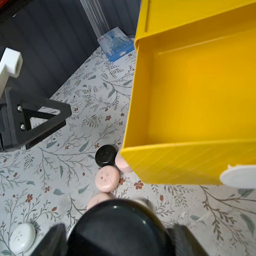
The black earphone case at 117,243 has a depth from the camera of 8.4 centimetres.
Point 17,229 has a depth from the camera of 38.6 centimetres.
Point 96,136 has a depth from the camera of 49.6 centimetres.
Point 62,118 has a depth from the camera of 26.2 centimetres.
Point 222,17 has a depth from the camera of 21.4 centimetres.
